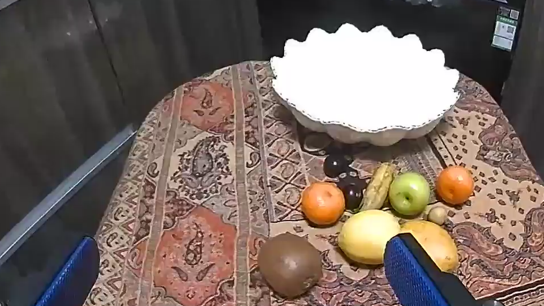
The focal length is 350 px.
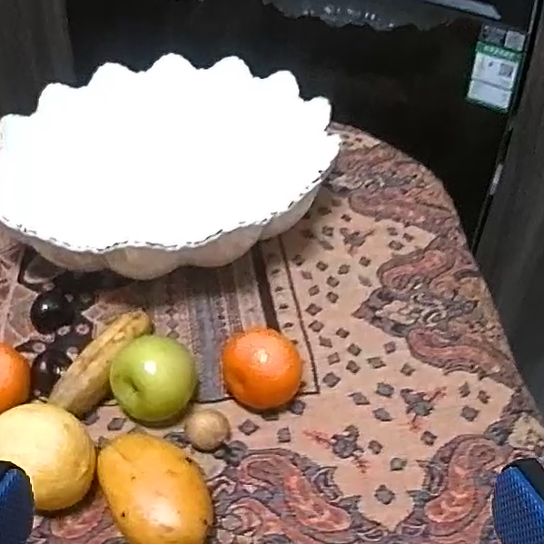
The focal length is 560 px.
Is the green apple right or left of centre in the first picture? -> right
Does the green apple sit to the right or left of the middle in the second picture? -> left
